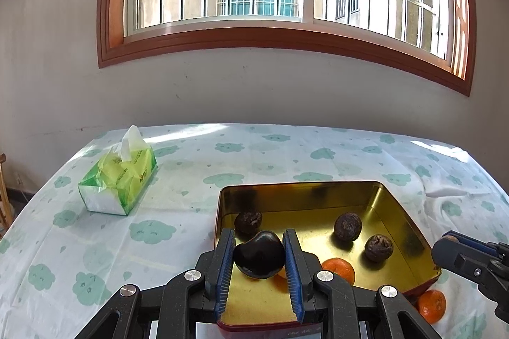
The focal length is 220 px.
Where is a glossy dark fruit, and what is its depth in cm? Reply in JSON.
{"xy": [259, 254], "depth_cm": 10.7}
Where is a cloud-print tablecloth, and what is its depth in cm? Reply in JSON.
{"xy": [92, 243], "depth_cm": 23.0}
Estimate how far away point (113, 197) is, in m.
0.263
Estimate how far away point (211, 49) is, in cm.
57.5
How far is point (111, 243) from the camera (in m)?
0.236
